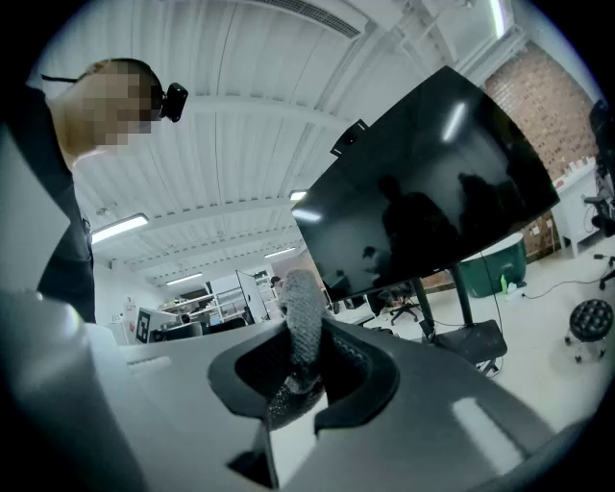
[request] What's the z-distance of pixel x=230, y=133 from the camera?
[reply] approximately 123.1 cm
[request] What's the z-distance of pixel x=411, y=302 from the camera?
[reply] approximately 236.7 cm
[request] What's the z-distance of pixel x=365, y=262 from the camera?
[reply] approximately 69.7 cm
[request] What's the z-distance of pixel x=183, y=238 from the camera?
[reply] approximately 255.0 cm
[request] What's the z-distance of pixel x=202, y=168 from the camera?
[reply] approximately 145.8 cm
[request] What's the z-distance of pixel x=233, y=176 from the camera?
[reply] approximately 184.1 cm
